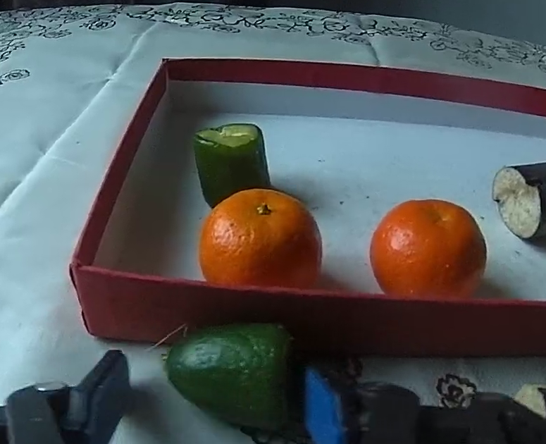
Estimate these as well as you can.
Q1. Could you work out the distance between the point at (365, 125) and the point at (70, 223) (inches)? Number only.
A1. 7

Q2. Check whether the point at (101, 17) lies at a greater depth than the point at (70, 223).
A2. Yes

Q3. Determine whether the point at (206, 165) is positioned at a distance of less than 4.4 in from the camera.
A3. No

